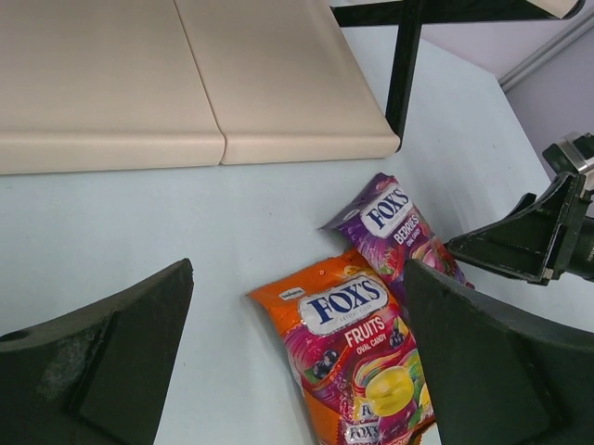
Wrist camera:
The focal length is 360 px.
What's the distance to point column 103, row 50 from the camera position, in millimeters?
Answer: 271 millimeters.
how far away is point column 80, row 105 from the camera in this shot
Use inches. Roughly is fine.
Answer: 9 inches.
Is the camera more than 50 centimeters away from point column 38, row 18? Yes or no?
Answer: No.
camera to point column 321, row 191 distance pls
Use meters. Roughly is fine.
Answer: 0.36 meters.
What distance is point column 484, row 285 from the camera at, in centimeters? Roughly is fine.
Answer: 43 centimeters.
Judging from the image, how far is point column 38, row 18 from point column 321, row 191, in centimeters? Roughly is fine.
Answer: 26 centimeters.
